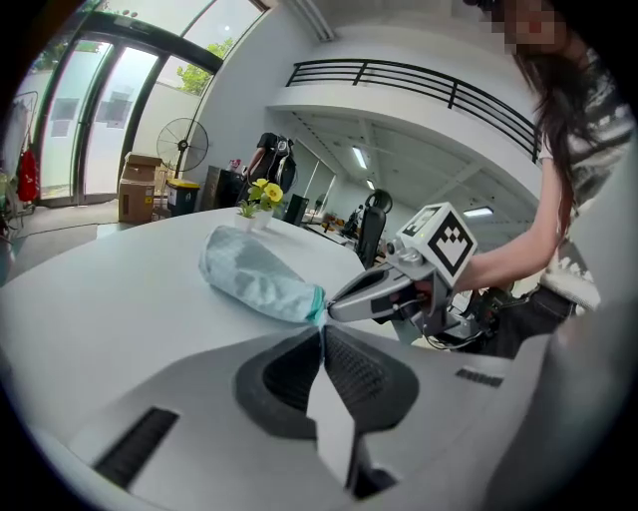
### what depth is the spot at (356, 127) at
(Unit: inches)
98.1

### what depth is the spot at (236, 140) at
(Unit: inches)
87.8

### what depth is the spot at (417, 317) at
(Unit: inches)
6.6

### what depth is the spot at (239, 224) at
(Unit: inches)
15.4

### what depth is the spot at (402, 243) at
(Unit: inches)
7.5

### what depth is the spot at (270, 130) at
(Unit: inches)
104.6

